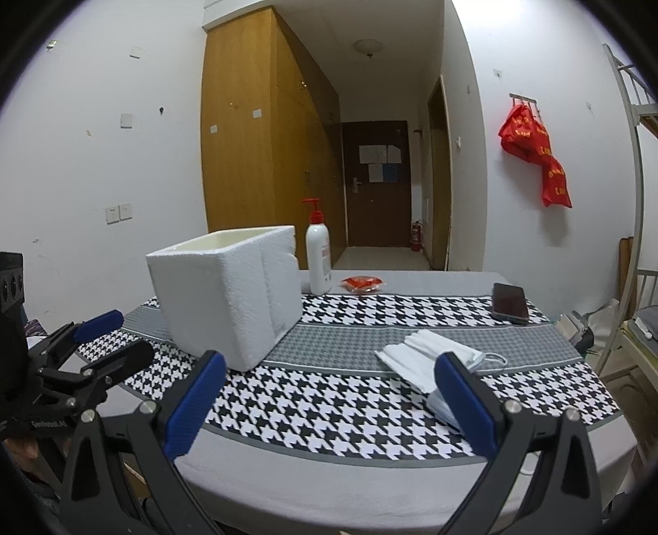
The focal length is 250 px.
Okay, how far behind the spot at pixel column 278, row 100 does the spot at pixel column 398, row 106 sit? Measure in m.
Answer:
1.76 meters.
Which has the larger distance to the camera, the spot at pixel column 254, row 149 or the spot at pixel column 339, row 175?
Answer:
The spot at pixel column 339, row 175.
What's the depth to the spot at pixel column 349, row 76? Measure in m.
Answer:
2.60 meters.
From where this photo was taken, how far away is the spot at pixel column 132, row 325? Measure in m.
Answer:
0.43 meters.
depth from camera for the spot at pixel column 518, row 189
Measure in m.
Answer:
1.06 meters.
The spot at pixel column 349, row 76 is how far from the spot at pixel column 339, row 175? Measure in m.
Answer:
1.53 meters.
